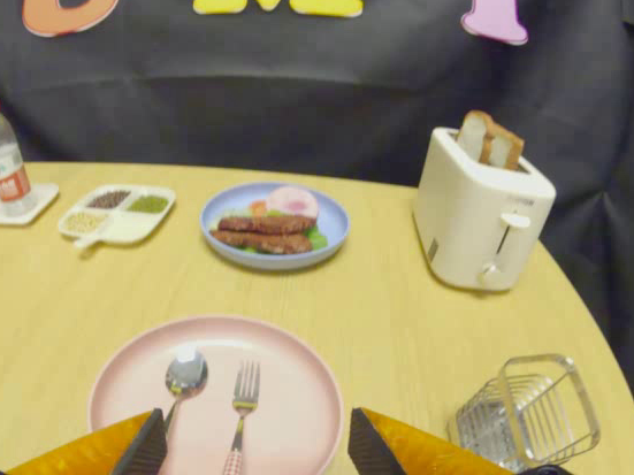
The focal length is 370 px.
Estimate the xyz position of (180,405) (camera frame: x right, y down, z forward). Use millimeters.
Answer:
(-108, 157, 258)

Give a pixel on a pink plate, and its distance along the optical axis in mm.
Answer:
(297, 372), 302 mm

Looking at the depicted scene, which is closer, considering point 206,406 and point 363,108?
point 206,406

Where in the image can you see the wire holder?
(527, 412)

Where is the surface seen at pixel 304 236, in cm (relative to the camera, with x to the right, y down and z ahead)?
(-1.6, -0.2, 46.4)

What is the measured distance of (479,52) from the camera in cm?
64.9

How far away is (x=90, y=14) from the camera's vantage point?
0.550 meters

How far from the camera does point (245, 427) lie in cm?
25.1

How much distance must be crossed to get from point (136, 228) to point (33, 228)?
0.190 metres

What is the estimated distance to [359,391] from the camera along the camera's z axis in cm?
30.2

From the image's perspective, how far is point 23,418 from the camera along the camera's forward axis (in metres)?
0.203

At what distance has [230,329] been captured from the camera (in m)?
0.327

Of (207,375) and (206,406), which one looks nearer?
(206,406)

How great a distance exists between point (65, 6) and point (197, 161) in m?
0.573

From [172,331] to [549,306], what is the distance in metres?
0.474

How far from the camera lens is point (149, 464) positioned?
0.098m

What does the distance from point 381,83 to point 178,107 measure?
428 mm

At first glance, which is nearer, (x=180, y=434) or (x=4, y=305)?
(x=180, y=434)

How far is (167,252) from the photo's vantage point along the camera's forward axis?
45.0 cm
